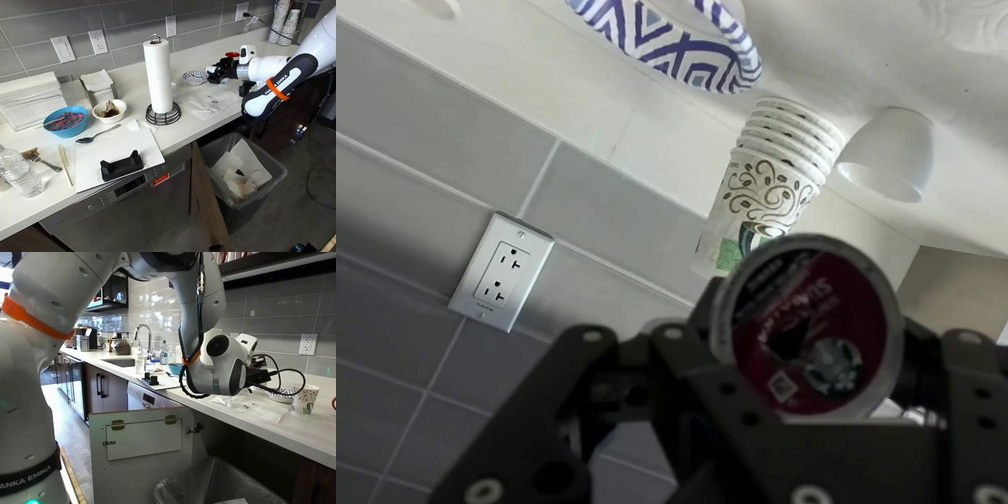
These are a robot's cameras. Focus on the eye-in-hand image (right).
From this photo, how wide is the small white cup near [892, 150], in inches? 2.2 in
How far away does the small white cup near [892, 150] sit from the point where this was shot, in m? 0.335 m
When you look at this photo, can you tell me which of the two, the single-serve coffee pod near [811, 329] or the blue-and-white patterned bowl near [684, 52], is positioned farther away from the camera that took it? the blue-and-white patterned bowl
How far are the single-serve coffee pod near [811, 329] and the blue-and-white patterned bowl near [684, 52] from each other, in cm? 29.4 cm
